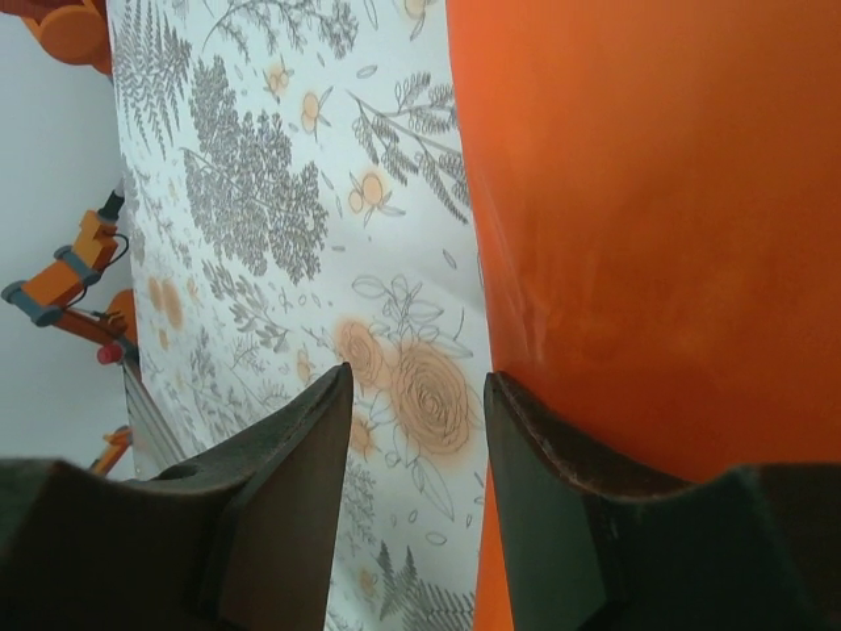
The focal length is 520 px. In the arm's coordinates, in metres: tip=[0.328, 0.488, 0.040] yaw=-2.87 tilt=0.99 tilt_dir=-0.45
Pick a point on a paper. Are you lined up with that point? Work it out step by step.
Paper: pixel (657, 197)
Going straight down, the gripper lands at: (472, 361)
Gap right in the image: about 0.055 m
Gap up in the image: about 0.054 m
Image right, in the arm's axes = (cos(yaw), sin(yaw)) = (cos(-2.87), sin(-2.87)) = (-0.963, -0.268)
Image up, in the arm's axes = (-sin(yaw), cos(yaw)) = (0.268, -0.963)
Move = gap right * image right + gap up * image up = 0.055 * (-0.963, -0.268) + 0.054 * (0.268, -0.963) = (-0.038, -0.067) m
New position = tip + move = (0.328, 0.488) + (-0.038, -0.067) = (0.290, 0.421) m
Distance to move = sqrt((-0.038)^2 + (-0.067)^2) = 0.077 m
Lined up (within 0.02 m)? 0.077 >= 0.02, so no
